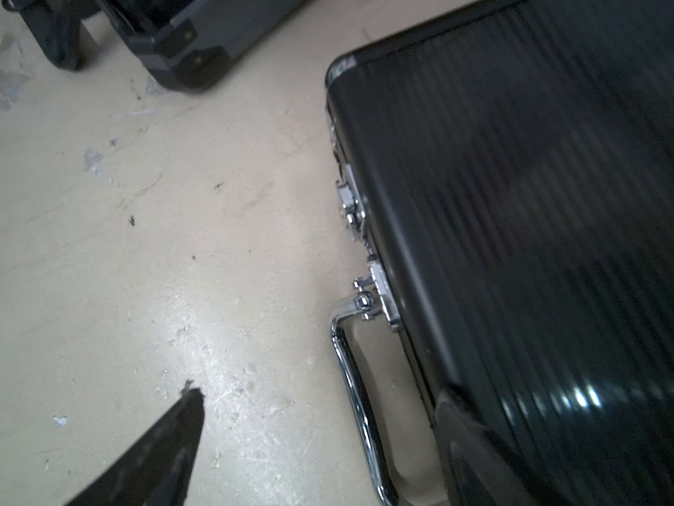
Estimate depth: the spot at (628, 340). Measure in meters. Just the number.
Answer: 0.104
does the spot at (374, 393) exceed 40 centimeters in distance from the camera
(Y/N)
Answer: N.
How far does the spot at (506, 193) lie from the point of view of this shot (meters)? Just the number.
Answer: 0.122
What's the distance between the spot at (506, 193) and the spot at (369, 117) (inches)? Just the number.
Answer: 2.6
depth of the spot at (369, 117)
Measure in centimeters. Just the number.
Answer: 13.4
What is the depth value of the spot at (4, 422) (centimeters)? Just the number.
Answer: 17.3
